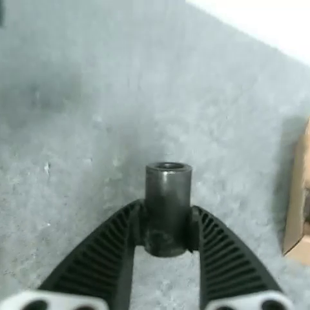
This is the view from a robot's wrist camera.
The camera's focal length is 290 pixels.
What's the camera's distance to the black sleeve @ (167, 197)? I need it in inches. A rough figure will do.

4 inches.

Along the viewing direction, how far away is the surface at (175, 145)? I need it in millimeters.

343 millimeters.

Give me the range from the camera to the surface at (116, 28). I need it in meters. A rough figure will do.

0.47 meters.

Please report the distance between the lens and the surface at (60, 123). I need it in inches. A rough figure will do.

14 inches.

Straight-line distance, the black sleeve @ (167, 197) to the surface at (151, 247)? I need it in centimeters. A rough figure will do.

2 centimeters.

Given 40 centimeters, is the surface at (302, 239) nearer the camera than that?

Yes.

